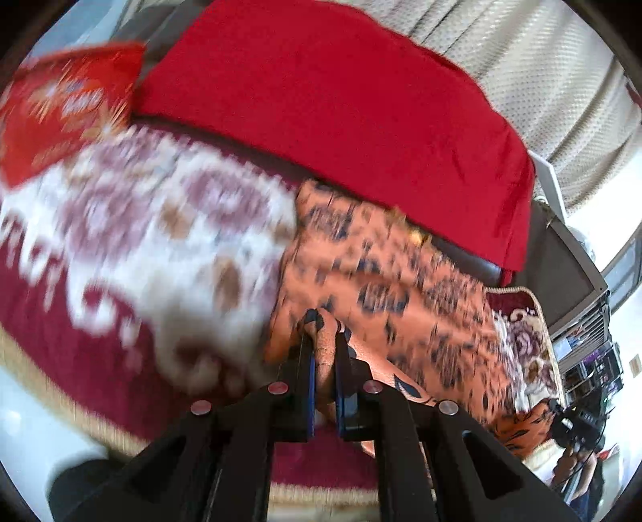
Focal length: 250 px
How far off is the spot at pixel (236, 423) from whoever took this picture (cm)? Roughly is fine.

About 6 cm from the camera.

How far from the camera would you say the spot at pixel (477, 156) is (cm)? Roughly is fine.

Somewhere near 50 cm.

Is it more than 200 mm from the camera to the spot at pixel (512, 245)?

yes

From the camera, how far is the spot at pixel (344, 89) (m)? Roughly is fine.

Approximately 0.43 m.

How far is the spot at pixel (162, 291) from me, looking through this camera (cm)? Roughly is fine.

19 cm, roughly.

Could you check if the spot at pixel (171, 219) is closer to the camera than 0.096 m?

no

